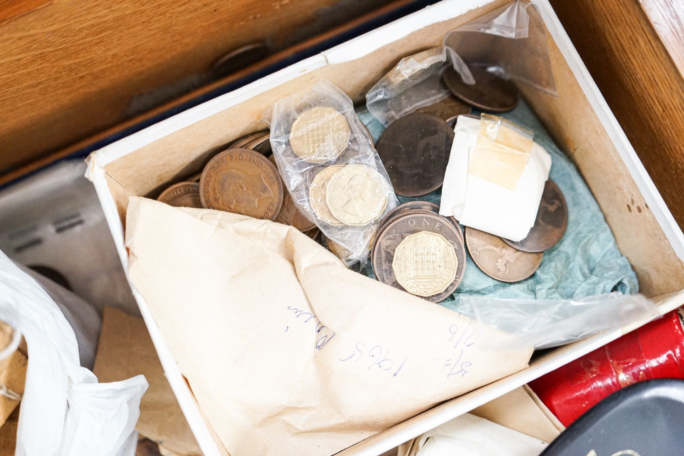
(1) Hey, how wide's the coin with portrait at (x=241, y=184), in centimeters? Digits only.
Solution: 3.1
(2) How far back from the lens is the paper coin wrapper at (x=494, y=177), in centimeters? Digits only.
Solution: 18.7
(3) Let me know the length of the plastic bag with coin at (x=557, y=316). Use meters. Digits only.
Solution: 0.062
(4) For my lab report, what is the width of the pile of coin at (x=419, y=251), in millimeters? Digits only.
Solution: 34
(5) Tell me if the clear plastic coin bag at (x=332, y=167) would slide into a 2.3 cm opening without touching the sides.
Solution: Nope
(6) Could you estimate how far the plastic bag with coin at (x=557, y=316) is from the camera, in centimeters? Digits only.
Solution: 16.8
